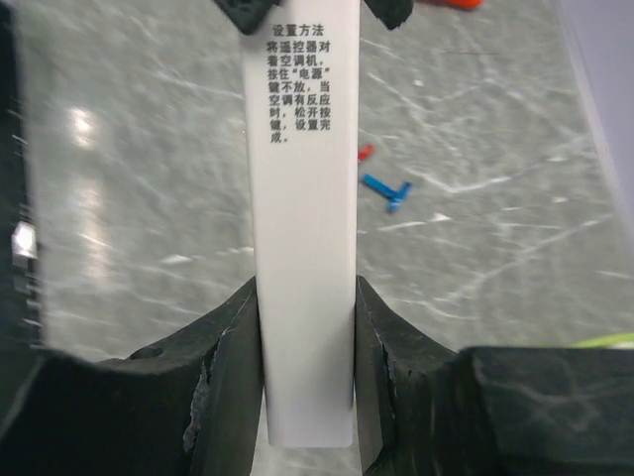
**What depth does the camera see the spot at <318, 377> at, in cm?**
12.2

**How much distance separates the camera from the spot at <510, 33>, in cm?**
56.5

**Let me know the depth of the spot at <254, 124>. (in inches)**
3.9

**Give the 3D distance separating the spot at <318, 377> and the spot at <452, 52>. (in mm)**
529

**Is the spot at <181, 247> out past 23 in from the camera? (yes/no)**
no

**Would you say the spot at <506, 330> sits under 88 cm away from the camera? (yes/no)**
yes

